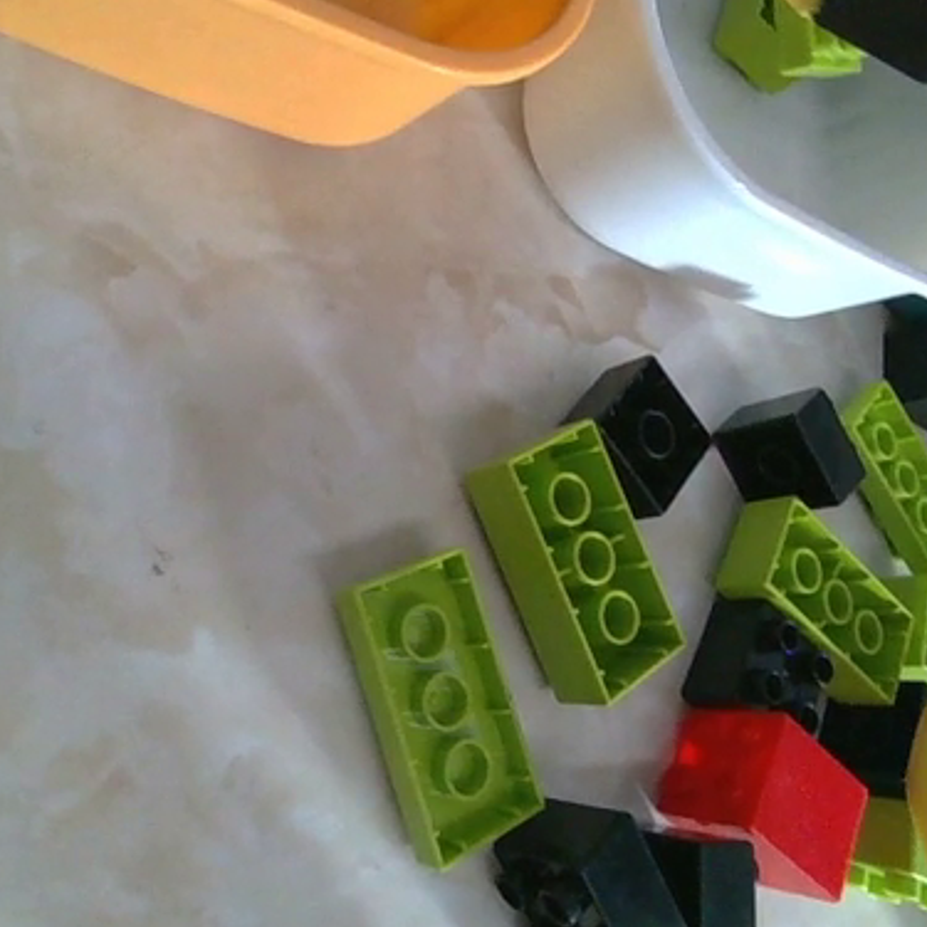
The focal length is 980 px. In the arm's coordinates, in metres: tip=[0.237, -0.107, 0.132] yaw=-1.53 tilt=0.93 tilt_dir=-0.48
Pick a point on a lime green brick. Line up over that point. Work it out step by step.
Lime green brick: at (601, 626)
Spot straight below the gripper: (79, 714)
Gap right in the picture ~ 0.116 m
Gap up in the picture ~ 0.020 m
Picture right, in the arm's axes = (cos(yaw), sin(yaw)) = (cos(-1.53), sin(-1.53)) = (0.041, -0.999)
Picture up, in the arm's axes = (-sin(yaw), cos(yaw)) = (0.999, 0.041)
Move = gap right * picture right + gap up * picture up = 0.116 * (0.041, -0.999) + 0.020 * (0.999, 0.041) = (0.025, -0.115) m
New position = tip + move = (0.237, -0.107) + (0.025, -0.115) = (0.262, -0.222) m
Length of the move = sqrt(0.025**2 + (-0.115)**2) = 0.118 m
Lined up before the move (within 0.02 m)? 0.118 >= 0.02, so no
